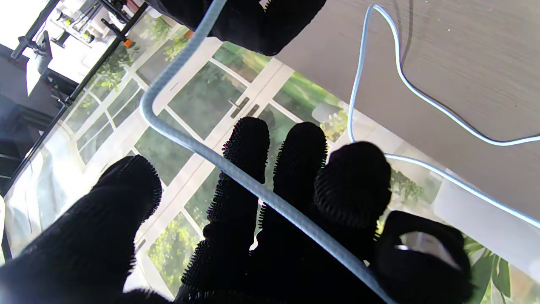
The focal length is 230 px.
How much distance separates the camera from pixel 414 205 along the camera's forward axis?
1.437ft

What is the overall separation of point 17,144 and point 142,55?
2.996 metres

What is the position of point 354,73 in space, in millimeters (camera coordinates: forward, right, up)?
(390, 138, 128)

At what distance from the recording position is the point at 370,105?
439 mm

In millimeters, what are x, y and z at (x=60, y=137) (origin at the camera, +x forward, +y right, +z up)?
(973, -905, 62)

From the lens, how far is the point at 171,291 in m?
0.591

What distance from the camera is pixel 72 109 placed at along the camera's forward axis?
990mm

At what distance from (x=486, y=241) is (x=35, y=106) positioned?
4010 millimetres

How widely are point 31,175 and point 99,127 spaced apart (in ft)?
1.568

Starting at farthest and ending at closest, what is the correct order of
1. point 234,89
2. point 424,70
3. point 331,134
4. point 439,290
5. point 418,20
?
point 234,89, point 331,134, point 424,70, point 418,20, point 439,290

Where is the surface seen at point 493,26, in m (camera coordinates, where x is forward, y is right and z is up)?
(0.184, 0.172, 0.097)

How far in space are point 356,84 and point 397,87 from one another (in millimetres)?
78

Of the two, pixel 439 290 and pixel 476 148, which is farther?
pixel 476 148

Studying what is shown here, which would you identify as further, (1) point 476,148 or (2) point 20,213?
(2) point 20,213

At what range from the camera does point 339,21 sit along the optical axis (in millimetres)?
313

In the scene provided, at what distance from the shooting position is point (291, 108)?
58.5 centimetres

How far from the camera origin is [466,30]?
202 millimetres

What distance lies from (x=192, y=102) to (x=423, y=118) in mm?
617

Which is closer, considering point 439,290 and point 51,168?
point 439,290

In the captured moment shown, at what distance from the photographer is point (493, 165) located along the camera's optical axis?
0.311 meters

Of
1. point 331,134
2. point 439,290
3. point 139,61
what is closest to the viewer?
point 439,290

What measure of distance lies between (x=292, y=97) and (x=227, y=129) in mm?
200

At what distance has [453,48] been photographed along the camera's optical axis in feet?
0.734
